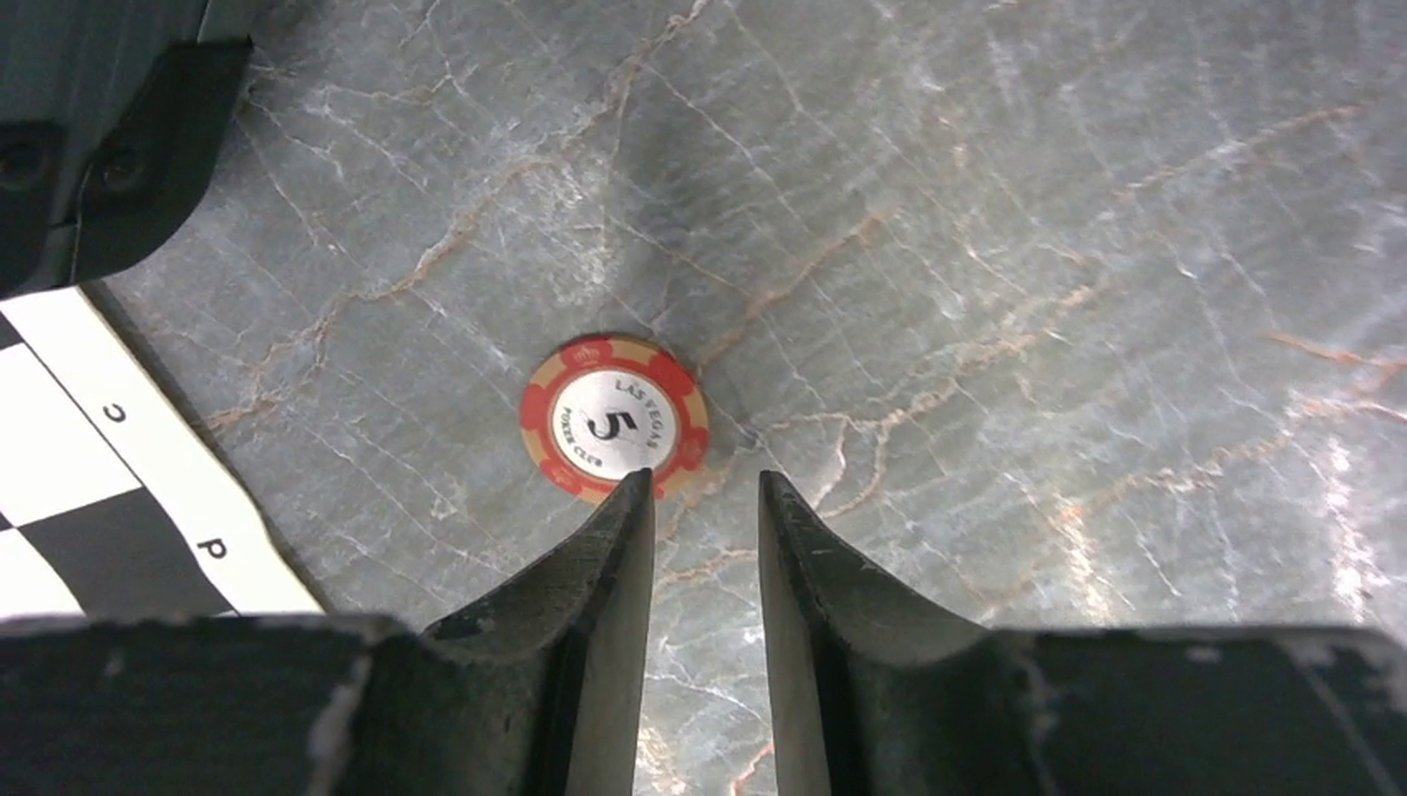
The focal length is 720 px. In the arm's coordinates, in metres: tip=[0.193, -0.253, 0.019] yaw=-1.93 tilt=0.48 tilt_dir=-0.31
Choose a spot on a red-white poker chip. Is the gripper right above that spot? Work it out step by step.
Red-white poker chip: at (613, 415)
Spot straight below the gripper: (706, 467)
Error right in the image: about -0.020 m
Error up in the image: about 0.014 m
Image right, in the arm's axes = (cos(yaw), sin(yaw)) = (cos(-1.93), sin(-1.93)) = (-0.352, -0.936)
Image up, in the arm's axes = (-sin(yaw), cos(yaw)) = (0.936, -0.352)
Move = error right * image right + error up * image up = -0.020 * (-0.352, -0.936) + 0.014 * (0.936, -0.352) = (0.020, 0.014) m
Target = tip + move = (0.193, -0.253) + (0.020, 0.014) = (0.213, -0.239) m
Distance to move = sqrt(0.020^2 + 0.014^2) = 0.024 m
Lined up (within 0.02 m)? 0.024 >= 0.02, so no
